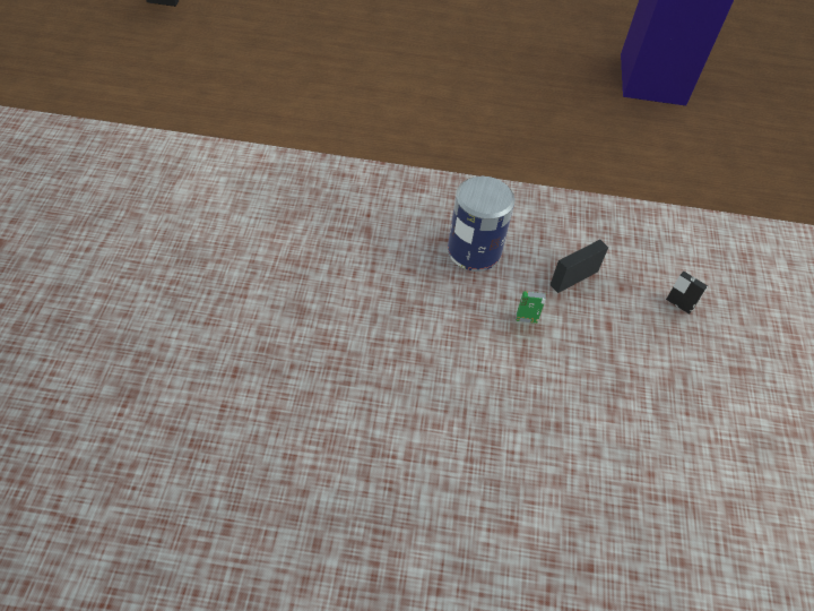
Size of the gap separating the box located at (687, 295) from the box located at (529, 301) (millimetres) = 180
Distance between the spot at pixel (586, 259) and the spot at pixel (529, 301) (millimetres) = 103
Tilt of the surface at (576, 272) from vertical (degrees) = 0
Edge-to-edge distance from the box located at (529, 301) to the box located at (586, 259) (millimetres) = 52
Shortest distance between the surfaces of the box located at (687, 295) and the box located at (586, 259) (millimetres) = 94
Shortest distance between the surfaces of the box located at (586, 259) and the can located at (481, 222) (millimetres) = 75
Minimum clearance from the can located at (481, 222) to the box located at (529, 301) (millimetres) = 78
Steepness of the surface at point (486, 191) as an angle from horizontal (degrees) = 0
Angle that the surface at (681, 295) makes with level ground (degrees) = 90
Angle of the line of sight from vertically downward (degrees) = 37
